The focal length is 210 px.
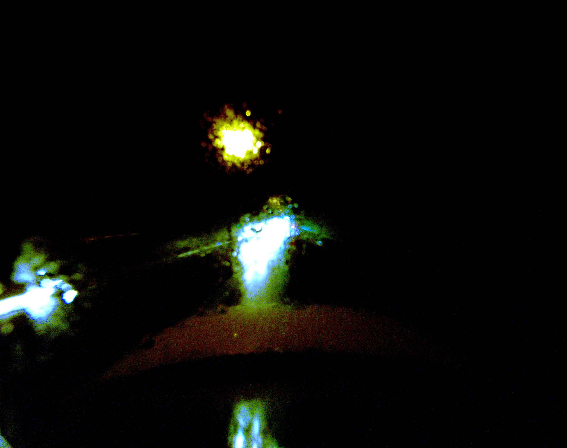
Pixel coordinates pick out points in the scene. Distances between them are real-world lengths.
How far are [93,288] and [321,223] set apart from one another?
22.7 m

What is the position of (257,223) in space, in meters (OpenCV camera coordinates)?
(-3.05, 0.06, 21.71)

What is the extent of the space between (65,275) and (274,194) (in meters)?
22.5

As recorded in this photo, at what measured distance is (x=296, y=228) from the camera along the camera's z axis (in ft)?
130

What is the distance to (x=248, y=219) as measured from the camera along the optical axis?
2156 centimetres

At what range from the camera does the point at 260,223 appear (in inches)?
853

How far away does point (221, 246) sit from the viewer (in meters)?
15.4

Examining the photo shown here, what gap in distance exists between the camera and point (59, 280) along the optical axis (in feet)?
8.55

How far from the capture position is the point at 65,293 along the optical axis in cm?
260

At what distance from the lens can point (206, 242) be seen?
55.2 ft

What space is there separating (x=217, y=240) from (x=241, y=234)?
296cm

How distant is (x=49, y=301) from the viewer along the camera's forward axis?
2.45m

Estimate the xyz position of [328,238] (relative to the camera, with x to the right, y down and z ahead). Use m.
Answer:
(3.49, 1.38, 18.23)

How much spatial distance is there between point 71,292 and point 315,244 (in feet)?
46.4

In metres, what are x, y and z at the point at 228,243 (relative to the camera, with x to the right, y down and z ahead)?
(-4.90, 1.67, 17.52)

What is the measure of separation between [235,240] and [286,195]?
10.4 m

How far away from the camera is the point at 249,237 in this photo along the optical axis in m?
21.4
